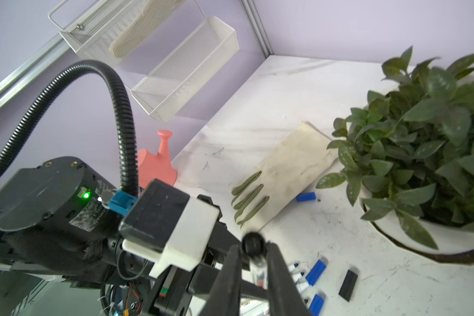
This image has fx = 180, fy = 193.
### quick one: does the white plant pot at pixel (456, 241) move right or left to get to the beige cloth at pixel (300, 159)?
left

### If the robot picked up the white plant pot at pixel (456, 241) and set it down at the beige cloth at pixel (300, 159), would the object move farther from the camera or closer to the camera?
farther

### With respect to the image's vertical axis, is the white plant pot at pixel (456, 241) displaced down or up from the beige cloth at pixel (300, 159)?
down

